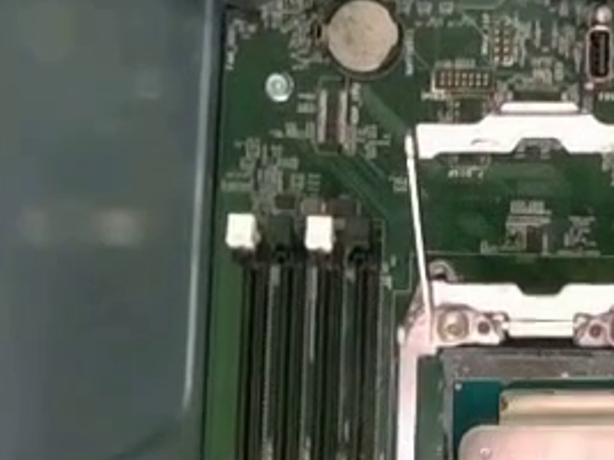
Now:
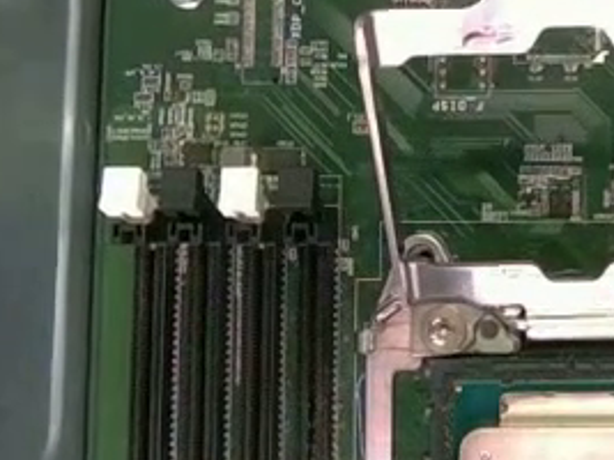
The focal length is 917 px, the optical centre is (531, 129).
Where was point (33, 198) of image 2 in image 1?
[180, 233]
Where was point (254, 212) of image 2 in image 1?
[328, 247]
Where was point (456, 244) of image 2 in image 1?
[462, 269]
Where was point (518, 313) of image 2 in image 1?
[503, 318]
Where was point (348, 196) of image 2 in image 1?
[389, 234]
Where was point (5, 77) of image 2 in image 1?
[168, 154]
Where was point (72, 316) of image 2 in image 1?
[199, 312]
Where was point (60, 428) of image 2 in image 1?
[191, 388]
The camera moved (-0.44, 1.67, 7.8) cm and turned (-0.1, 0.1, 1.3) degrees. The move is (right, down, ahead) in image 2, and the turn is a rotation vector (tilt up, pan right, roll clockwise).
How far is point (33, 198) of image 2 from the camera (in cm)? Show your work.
Match in image 1: (180, 233)
Lens distortion: small
Without the rotation = (180, 233) rotated by (0.1, -0.1, -1.3) degrees = (181, 239)
Parallax in x = 181 - 33 = 148 px
Pixels from centre = 181 - 531 = -350 px
Depth = (focal length * move right - pixels from centre * move ahead) / parallax = (917 * (-0.44) - (-350) * 7.8) / 148 = (-403.48 - (-2730)) / 148 = 2326.52 / 148 = 15.7 cm
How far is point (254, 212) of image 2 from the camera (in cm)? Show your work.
Match in image 1: (328, 247)
Lens distortion: small
Without the rotation = (328, 247) rotated by (0.1, -0.1, -1.3) degrees = (329, 250)
Parallax in x = 329 - 254 = 75 px
Pixels from centre = 329 - 531 = -202 px
Depth = (focal length * move right - pixels from centre * move ahead) / parallax = (917 * (-0.44) - (-202) * 7.8) / 75 = (-403.48 - (-1575.6)) / 75 = 1172.12 / 75 = 15.6 cm
